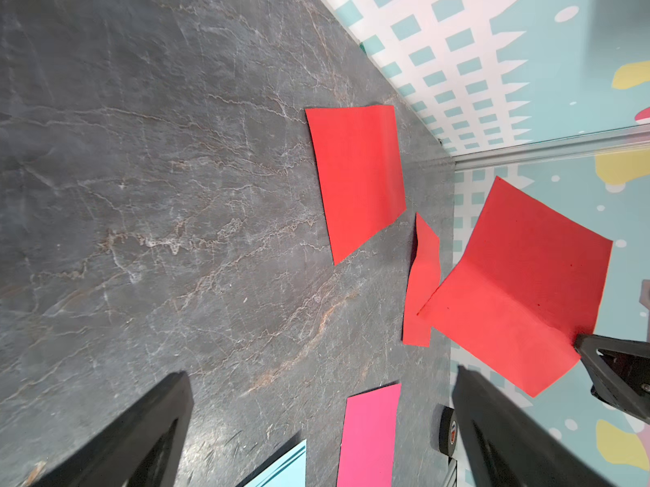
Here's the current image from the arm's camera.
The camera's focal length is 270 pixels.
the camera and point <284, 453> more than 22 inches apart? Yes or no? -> No.
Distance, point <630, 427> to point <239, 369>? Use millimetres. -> 773 millimetres.
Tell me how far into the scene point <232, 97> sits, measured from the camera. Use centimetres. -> 19.0 centimetres.
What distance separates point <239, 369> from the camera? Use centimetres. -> 20.0 centimetres.
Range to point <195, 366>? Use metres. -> 0.173 metres.
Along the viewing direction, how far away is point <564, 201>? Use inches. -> 24.7 inches.
